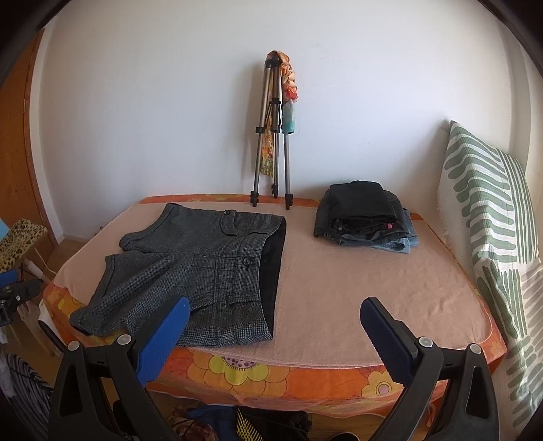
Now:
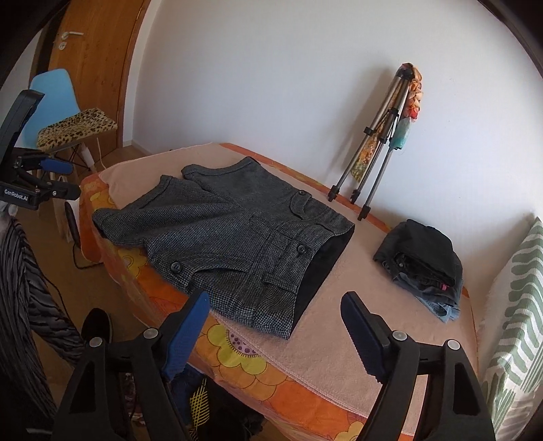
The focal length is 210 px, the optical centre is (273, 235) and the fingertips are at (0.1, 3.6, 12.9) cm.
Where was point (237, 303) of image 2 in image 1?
[216, 331]
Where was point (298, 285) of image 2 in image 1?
[258, 292]
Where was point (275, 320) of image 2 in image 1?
[252, 329]
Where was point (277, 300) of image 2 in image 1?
[246, 313]
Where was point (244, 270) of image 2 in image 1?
[209, 303]
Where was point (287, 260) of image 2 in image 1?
[239, 277]
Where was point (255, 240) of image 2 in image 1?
[205, 274]
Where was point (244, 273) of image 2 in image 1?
[211, 306]
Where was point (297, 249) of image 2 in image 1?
[243, 264]
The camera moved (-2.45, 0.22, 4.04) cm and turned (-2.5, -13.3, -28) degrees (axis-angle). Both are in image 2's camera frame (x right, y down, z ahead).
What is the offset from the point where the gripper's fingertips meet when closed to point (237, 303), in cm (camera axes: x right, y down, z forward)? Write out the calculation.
In image 1: (216, 331)
Lens distortion: too large to triangulate
Depth by eye: about 24.0 cm
Right of the camera: about -4.4 cm
Down from the camera: about 8.1 cm
From the fingertips = (right, down, depth) - fingertips = (-4.4, 8.1, 24.0) - (0.1, 3.6, 12.9) = (-4.5, 4.5, 11.1) cm
Would the fingertips close on that exact spot? no
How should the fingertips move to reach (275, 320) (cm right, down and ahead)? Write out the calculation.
In image 1: (252, 329)
Lens distortion: too large to triangulate
Depth by eye: about 23.6 cm
Right of the camera: about 0.2 cm
Down from the camera: about 10.1 cm
From the fingertips = (right, down, depth) - fingertips = (0.2, 10.1, 23.6) - (0.1, 3.6, 12.9) = (0.1, 6.5, 10.7) cm
Would the fingertips close on that exact spot? no
